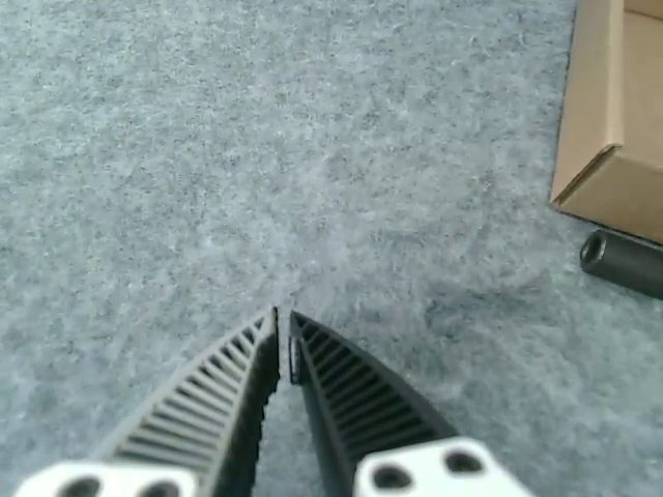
- I need to know which of pixel 596,261 and pixel 350,182 is farther from the camera.
- Pixel 350,182.
- need distance the box @ 601,104 to pixel 495,434
Use millimeters.
- About 137 mm.
- how far is it pixel 516,395 to pixel 350,182
Use millimeters.
- About 110 mm.
- i need the depth for the box @ 601,104
Use millimeters.
- About 191 mm.
- need distance pixel 535,359 to pixel 596,261
Use millimeters.
- About 46 mm.
- Guess how far pixel 495,434 is from the lens. Use millimeters.
- About 164 mm.
